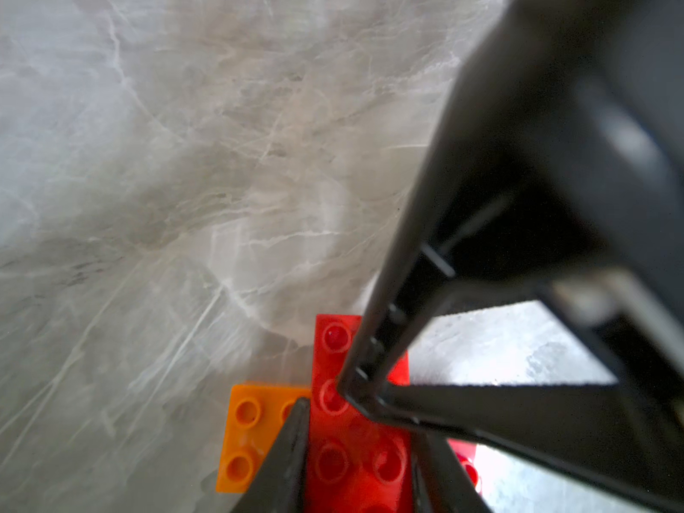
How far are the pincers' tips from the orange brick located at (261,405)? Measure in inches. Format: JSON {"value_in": 1.4}
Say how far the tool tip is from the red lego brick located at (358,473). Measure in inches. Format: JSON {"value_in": 0.6}
